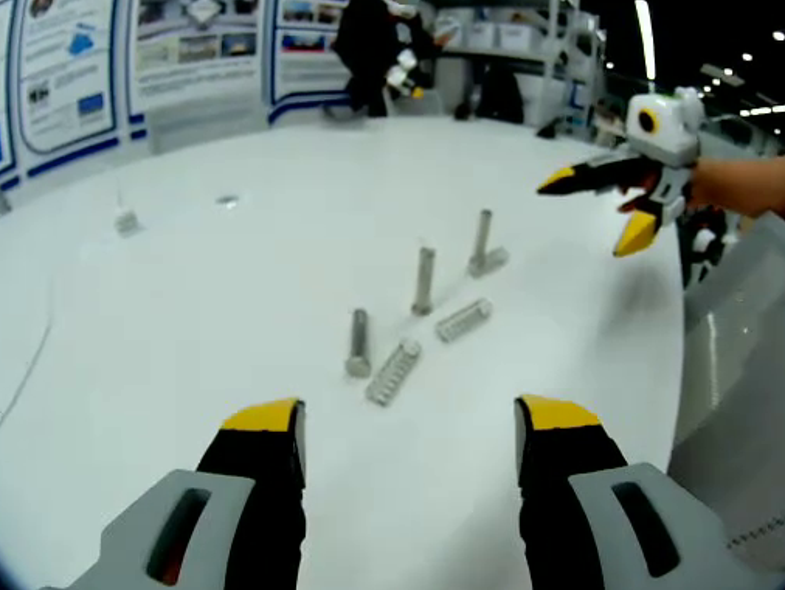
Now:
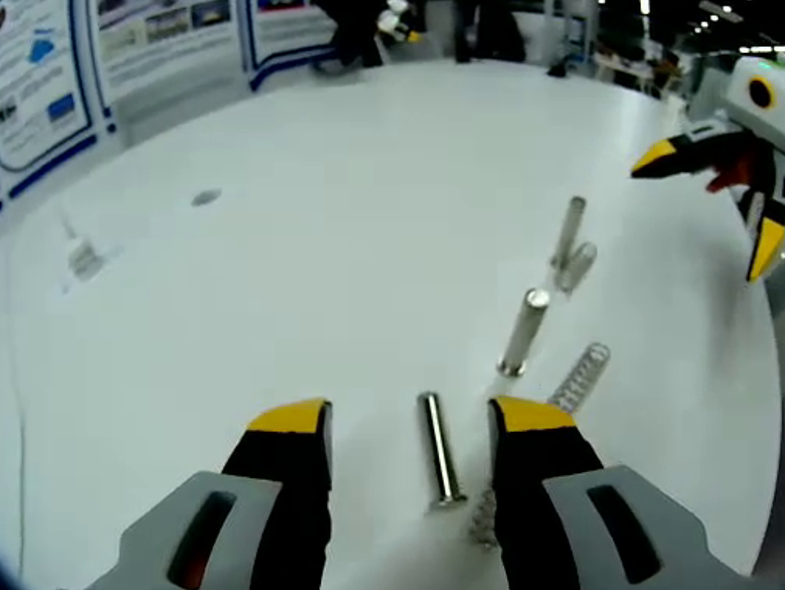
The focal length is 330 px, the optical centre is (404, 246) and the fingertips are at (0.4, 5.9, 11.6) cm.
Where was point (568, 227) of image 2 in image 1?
[480, 233]
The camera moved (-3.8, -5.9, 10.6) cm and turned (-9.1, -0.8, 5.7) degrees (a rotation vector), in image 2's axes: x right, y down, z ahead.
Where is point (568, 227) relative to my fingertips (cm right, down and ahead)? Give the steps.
Same point in image 1: (480, 233)
Lens distortion: too large to triangulate
Depth by eye ≈ 21.0 cm
Right of the camera ≈ 11.5 cm
Down from the camera ≈ -1.3 cm
Offset = (right, down, depth) − fingertips = (11.5, -1.3, 21.0) − (0.4, 5.9, 11.6) = (11.1, -7.2, 9.4) cm
Would the fingertips close on that exact spot? no
